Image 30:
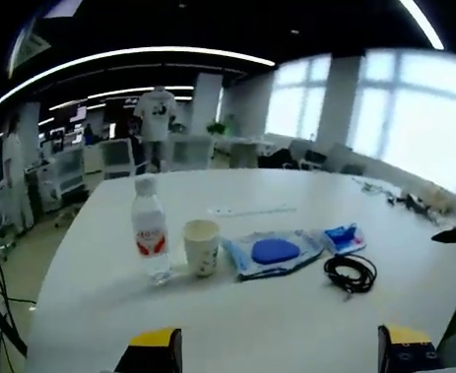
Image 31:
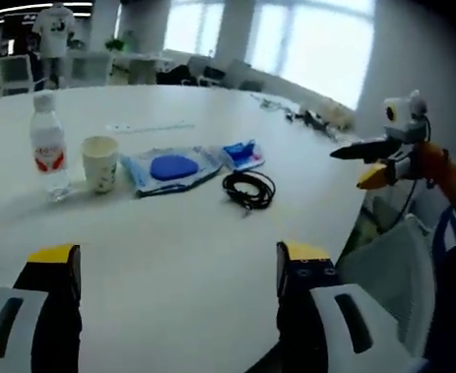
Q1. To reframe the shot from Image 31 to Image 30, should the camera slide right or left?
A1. Left

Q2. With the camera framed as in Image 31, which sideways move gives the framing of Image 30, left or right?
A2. Left

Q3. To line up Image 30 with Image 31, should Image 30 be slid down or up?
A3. Up

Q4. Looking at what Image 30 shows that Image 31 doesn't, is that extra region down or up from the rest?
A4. Up

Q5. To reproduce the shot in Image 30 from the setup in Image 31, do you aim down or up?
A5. Up

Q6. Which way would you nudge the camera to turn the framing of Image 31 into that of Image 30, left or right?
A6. Left

